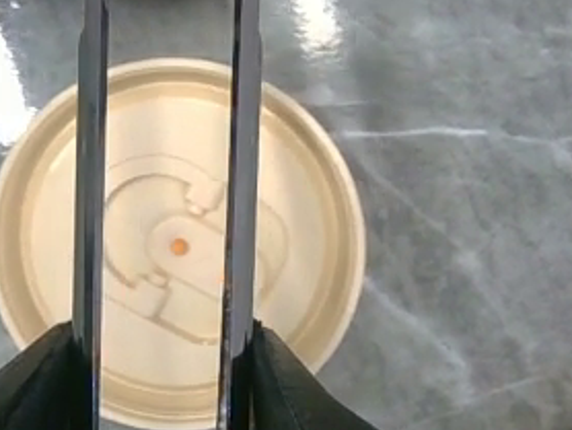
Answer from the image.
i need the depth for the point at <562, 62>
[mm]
264 mm

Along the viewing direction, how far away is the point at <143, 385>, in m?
0.261 m

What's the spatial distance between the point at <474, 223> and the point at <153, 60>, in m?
0.115 m

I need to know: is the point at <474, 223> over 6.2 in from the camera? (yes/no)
yes

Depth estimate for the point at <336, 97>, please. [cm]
26.1 cm

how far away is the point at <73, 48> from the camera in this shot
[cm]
25.4 cm

